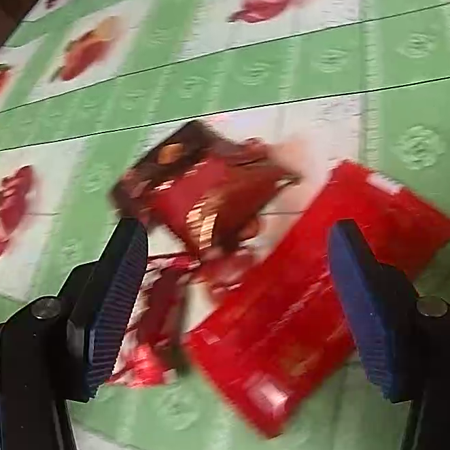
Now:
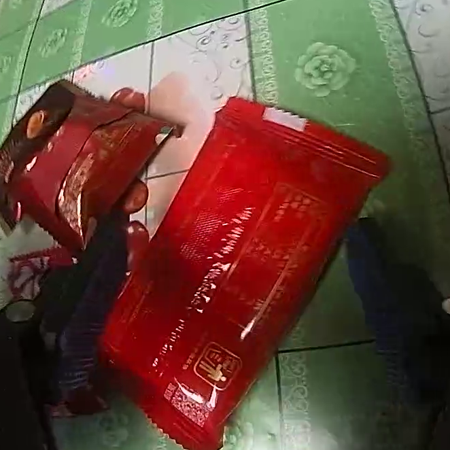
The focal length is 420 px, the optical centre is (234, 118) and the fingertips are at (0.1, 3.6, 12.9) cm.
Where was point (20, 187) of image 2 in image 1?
[151, 201]
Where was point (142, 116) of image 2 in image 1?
[268, 163]
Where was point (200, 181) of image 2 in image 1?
[310, 221]
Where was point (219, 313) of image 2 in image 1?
[306, 324]
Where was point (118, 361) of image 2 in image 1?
[210, 354]
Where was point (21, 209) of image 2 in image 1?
[149, 219]
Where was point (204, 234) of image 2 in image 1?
[306, 262]
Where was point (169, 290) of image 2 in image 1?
[269, 303]
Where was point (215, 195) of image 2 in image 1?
[320, 233]
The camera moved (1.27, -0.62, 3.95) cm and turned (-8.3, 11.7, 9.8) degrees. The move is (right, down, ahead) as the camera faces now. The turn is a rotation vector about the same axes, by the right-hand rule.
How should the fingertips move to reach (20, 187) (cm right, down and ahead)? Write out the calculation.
Same point in image 1: (151, 201)
Lens distortion: too large to triangulate
Estimated depth: about 15.6 cm
Right of the camera: about -8.9 cm
Down from the camera: about 2.9 cm
Offset = (right, down, depth) - fingertips = (-8.9, 2.9, 15.6) - (0.1, 3.6, 12.9) = (-9.0, -0.7, 2.7) cm
Would closing now pinch that exact spot? no
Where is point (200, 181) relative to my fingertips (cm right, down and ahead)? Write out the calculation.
Same point in image 1: (310, 221)
Lens distortion: too large to triangulate
Estimated depth: about 13.7 cm
Right of the camera = (x - centre x) * depth / focal length = (200 - 234) * 13.7 / 420 = -1.1 cm
Down from the camera = (y - centre y) * depth / focal length = (181 - 118) * 13.7 / 420 = 2.1 cm
Offset = (right, down, depth) - fingertips = (-1.1, 2.1, 13.7) - (0.1, 3.6, 12.9) = (-1.2, -1.5, 0.8) cm
Would closing now pinch that exact spot? maybe
